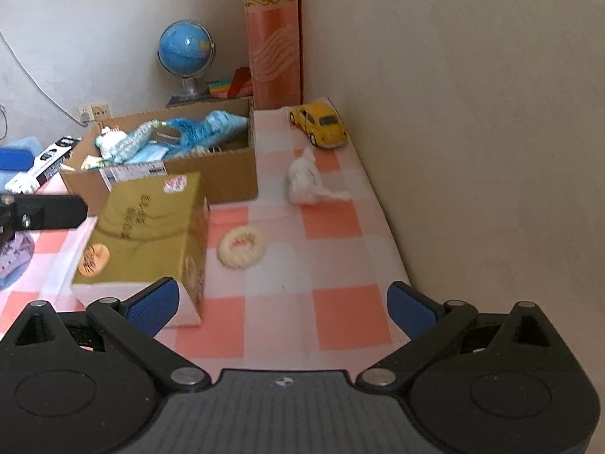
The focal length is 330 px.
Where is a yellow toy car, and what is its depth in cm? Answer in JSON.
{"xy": [318, 119], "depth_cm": 42.2}
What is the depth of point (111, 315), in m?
0.073
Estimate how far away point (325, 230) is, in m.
0.310
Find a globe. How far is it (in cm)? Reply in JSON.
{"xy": [185, 48], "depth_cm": 97.3}
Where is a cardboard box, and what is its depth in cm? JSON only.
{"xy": [228, 173], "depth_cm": 32.2}
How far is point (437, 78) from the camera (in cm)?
19.7
